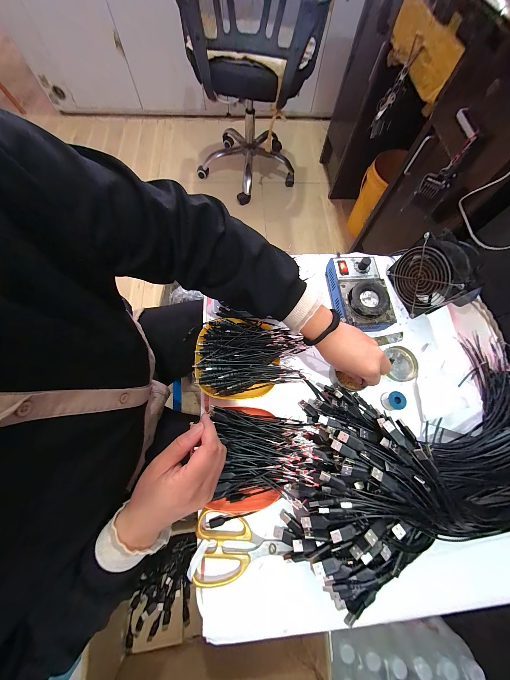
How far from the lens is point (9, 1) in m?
0.912

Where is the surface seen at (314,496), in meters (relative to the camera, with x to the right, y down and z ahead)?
(0.079, 0.211, 0.292)

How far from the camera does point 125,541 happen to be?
8.74 inches

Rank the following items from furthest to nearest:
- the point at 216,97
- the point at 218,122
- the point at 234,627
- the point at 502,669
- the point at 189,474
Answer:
the point at 218,122 > the point at 216,97 > the point at 502,669 > the point at 234,627 > the point at 189,474

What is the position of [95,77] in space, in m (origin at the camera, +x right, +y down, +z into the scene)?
(-0.814, -1.340, 1.140)

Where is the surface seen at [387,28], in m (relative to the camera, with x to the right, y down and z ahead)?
(0.498, -1.168, 0.837)

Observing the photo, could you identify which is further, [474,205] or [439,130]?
[439,130]

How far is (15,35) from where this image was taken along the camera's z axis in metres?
1.009

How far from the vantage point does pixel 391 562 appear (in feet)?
0.893

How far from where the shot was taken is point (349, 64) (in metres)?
1.162

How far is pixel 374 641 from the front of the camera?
1.675 ft

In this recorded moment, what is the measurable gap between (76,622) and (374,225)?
1184 mm

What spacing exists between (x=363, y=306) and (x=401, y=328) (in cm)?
12.9

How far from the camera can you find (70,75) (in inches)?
44.31

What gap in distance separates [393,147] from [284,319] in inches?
44.90

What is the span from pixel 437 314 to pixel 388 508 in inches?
14.93

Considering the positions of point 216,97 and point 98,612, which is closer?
point 98,612

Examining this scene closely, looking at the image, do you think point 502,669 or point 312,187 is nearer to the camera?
point 502,669

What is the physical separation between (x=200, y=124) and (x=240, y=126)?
0.251 meters

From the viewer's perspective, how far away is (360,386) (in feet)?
1.225

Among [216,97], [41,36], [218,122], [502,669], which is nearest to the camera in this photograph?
[502,669]

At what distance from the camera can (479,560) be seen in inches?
12.11

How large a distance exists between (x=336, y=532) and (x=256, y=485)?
0.378 ft
